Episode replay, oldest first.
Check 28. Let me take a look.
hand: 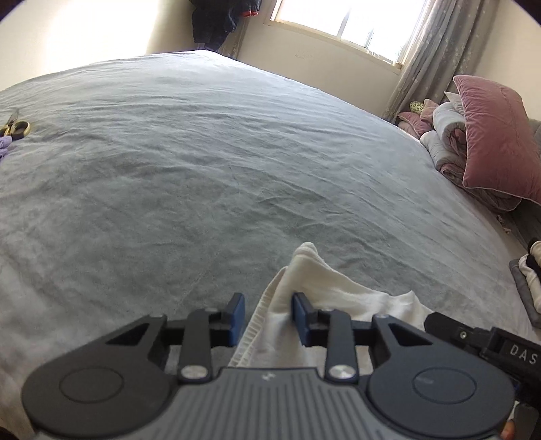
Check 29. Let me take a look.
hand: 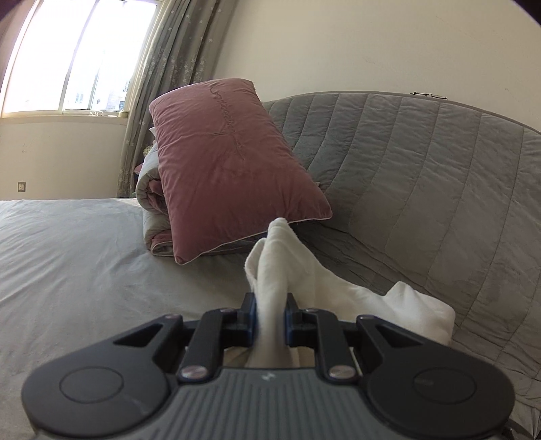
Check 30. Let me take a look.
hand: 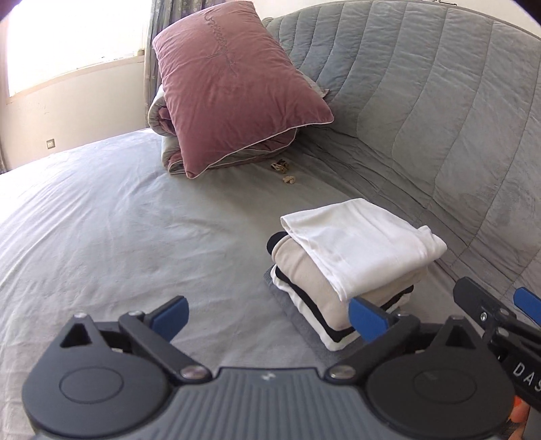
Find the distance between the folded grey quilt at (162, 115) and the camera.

Roughly 67.7 centimetres.

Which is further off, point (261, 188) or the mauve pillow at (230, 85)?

Point (261, 188) is further away.

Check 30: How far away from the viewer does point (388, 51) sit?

Somewhere near 51.9 centimetres.

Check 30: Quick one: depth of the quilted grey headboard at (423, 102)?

About 46.4 centimetres.

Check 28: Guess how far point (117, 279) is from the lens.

That's 16.1 centimetres.

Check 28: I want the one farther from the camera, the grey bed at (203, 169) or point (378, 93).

Point (378, 93) is further away.

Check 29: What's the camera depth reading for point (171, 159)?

That's 61.4 centimetres.

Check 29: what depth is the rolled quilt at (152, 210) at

The depth is 72.4 centimetres.

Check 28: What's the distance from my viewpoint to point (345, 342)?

I'd say 7.6 centimetres.

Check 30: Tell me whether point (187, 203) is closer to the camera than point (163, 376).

nope

